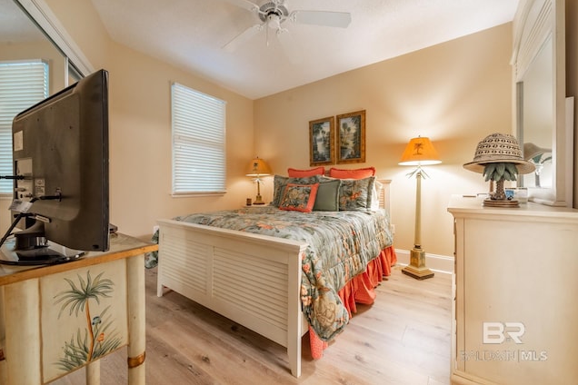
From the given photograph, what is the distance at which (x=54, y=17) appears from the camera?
1.56m

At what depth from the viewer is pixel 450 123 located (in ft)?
8.70

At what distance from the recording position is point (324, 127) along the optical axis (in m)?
3.58

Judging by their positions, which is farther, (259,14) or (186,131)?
(186,131)

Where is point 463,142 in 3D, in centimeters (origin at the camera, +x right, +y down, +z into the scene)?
(193, -56, 259)

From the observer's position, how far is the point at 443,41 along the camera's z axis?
2.64 m

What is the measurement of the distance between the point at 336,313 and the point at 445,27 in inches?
117

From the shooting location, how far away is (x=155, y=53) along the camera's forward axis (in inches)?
115

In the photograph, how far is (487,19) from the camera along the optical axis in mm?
2292

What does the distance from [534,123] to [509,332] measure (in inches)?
56.0

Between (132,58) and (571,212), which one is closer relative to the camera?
(571,212)

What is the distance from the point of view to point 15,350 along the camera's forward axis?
1.72 ft

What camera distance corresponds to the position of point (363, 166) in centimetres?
327

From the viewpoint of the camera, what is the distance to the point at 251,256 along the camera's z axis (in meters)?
1.49

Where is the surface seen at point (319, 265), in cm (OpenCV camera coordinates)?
(18, 42, 136)

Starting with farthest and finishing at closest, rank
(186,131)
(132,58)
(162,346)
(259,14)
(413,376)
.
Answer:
(186,131)
(132,58)
(259,14)
(162,346)
(413,376)

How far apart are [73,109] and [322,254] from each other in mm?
1333

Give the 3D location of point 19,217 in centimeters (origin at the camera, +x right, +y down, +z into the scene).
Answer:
(-84, 8, 73)

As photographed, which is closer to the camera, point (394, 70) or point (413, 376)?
point (413, 376)

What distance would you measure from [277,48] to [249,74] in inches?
30.7

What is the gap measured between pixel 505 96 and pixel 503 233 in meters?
2.20

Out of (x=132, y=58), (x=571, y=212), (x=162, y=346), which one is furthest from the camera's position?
(x=132, y=58)

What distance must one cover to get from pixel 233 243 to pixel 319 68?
9.22ft
